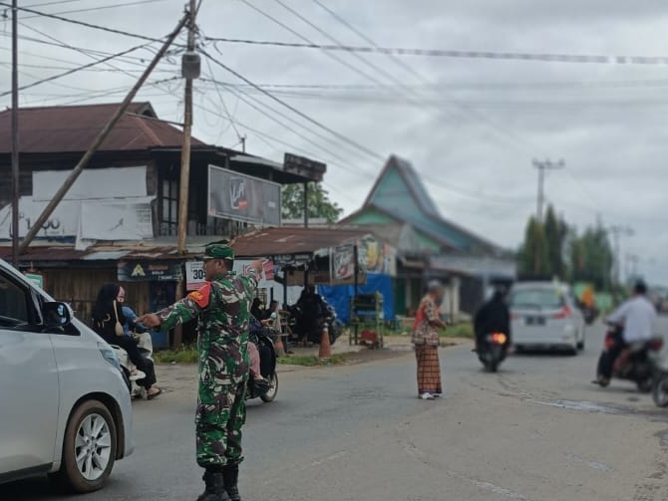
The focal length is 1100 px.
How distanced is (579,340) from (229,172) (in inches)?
410

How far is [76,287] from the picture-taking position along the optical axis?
2976 cm

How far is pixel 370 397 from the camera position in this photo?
15.8m

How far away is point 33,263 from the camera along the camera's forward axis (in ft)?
97.3

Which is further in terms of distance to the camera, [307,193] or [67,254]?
[307,193]

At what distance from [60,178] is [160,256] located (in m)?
6.72

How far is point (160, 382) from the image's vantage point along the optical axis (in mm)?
19056

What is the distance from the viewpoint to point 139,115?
32.7 metres

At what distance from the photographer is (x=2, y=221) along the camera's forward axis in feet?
103

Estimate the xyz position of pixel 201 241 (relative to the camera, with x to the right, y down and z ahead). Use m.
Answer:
(-3.61, -0.23, 30.10)

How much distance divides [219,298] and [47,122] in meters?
28.0

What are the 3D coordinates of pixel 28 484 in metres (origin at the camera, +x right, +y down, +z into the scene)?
(-2.36, 1.81, 8.43)

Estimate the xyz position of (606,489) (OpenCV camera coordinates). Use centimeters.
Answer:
(215, 189, 858)

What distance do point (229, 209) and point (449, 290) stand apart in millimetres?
26182

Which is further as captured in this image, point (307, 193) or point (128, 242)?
point (307, 193)

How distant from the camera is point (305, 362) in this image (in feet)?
78.7

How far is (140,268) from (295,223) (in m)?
17.5

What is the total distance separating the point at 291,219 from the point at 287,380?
83.3ft

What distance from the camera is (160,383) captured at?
18.9 meters

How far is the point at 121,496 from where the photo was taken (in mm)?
8016
